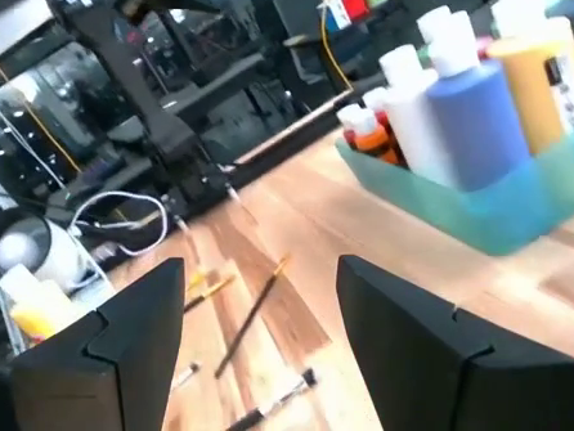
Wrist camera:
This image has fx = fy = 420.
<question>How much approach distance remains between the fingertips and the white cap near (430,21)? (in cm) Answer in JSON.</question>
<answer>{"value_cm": 29.1}</answer>
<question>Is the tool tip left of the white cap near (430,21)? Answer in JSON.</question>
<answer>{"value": true}</answer>
